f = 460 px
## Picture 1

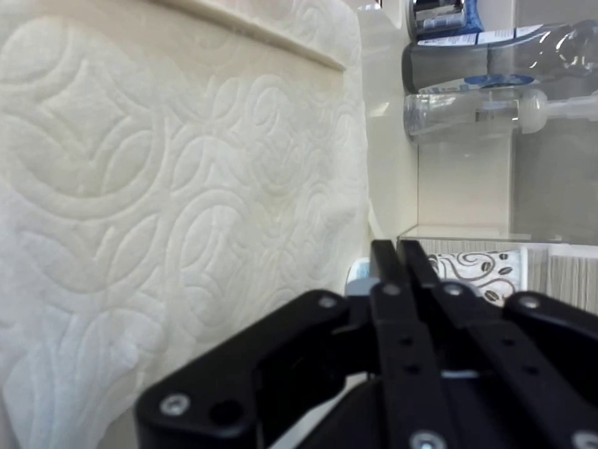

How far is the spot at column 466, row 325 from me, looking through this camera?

about 0.101 metres

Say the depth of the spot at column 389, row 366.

about 0.087 metres

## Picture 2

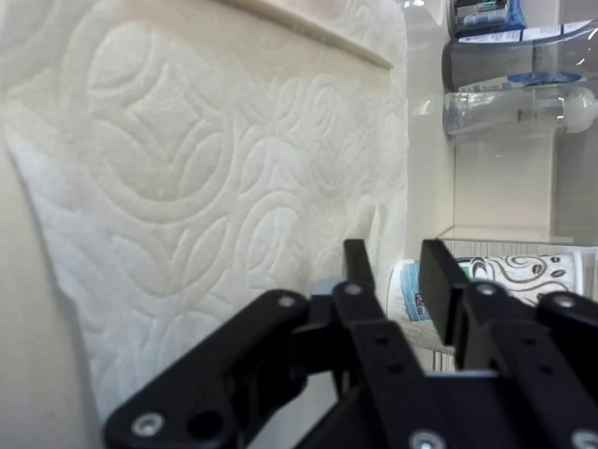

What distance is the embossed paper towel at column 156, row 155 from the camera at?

about 0.116 metres

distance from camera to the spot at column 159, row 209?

about 0.116 metres

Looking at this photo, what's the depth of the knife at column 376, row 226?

about 0.281 metres

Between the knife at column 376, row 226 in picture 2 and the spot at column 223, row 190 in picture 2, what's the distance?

about 0.158 metres

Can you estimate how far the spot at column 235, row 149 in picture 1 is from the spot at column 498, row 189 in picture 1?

about 0.415 metres

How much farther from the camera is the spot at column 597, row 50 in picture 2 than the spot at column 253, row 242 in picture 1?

0.197 metres

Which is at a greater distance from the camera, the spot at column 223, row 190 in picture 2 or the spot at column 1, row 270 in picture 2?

the spot at column 223, row 190 in picture 2

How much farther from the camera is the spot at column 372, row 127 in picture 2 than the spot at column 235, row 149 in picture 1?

0.080 metres

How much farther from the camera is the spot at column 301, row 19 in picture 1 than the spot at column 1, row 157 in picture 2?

0.152 metres

